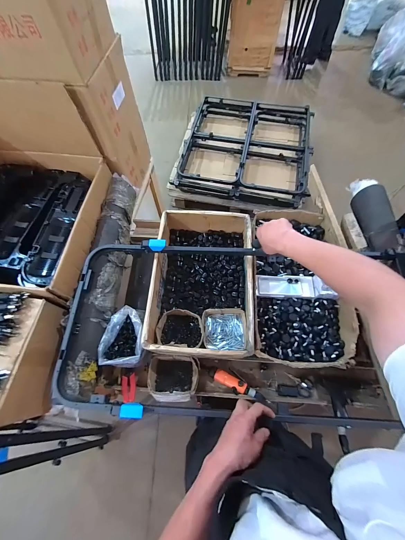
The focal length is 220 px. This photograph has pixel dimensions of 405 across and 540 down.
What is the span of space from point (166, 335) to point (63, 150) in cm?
88.2

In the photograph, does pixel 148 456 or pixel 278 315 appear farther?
pixel 148 456

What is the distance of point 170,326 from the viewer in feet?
2.745

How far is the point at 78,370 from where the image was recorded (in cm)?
64.9

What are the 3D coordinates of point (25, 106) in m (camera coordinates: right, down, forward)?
(-0.597, -0.550, 0.747)

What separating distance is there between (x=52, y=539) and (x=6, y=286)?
1348 mm

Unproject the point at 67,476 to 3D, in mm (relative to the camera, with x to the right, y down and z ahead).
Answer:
(-720, 1101, 1186)

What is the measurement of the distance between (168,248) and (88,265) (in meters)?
0.276

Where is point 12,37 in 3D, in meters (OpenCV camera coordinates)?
(-0.496, -0.608, 0.582)

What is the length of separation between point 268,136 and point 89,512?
10.066 feet

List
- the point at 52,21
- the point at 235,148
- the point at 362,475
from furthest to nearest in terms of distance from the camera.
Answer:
the point at 235,148
the point at 52,21
the point at 362,475

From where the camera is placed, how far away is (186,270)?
3.068 feet

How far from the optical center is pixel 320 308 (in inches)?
31.67

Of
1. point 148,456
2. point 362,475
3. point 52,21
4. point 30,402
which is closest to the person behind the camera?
point 362,475

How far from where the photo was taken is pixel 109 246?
764 millimetres

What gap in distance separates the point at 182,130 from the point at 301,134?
1.226 m

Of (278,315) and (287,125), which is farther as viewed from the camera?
(287,125)

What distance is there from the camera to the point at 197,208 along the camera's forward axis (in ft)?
6.250

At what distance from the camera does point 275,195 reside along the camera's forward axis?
172.1 centimetres

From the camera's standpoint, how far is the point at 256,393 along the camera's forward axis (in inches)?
29.83

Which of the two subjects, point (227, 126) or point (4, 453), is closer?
point (4, 453)

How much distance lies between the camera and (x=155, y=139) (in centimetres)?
237.3

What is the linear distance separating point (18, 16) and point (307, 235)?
1.078 meters
